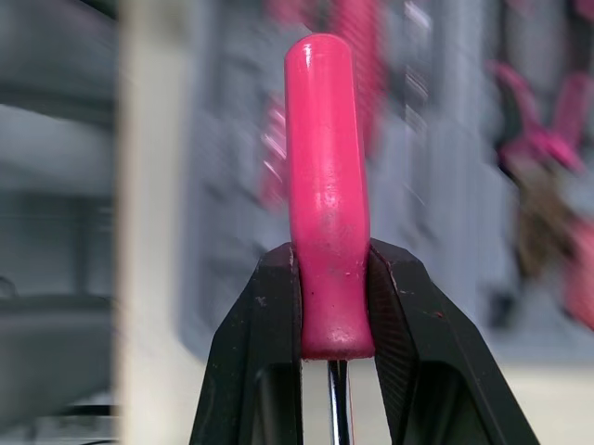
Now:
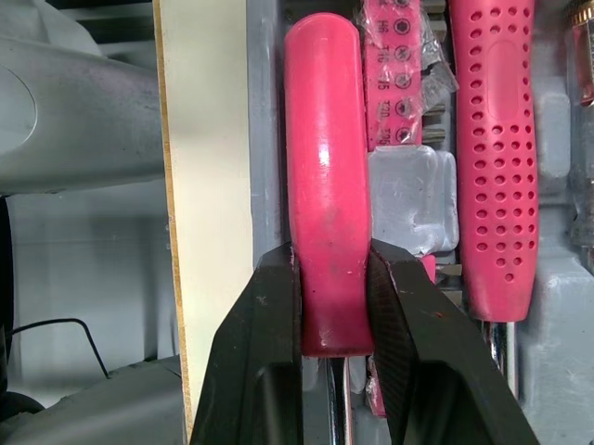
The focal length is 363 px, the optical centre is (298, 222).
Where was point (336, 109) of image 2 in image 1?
moved
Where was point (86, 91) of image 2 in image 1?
[57, 20]
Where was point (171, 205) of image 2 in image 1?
[130, 79]
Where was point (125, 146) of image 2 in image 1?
[87, 77]
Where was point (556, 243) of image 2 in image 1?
[397, 122]
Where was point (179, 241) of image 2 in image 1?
[134, 105]
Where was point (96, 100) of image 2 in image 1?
[66, 30]
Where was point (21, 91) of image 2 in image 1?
out of view
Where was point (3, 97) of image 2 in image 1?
out of view
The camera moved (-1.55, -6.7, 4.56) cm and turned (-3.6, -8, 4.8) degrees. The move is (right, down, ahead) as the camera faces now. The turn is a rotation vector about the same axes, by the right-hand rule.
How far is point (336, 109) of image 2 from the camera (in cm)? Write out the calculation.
Match in image 1: it moved, so can't triangulate
Depth ≈ 9.0 cm
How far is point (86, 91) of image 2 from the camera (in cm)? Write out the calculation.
Match in image 1: (57, 20)
Lens distortion: small
Without the rotation = (57, 20) rotated by (3.6, 8, -4.8) degrees = (102, 25)
Parallax in y = 25 − 91 = -66 px
Pixels from centre = 25 − 222 = -197 px
Depth = (focal length × move down − pixels from centre × move ahead) ÷ parallax = (363 × (-6.7) − (-197) × 4.56) ÷ (-66) = (-2432.1 − (-898.32)) ÷ (-66) = -1533.78 ÷ (-66) = 23.2 cm
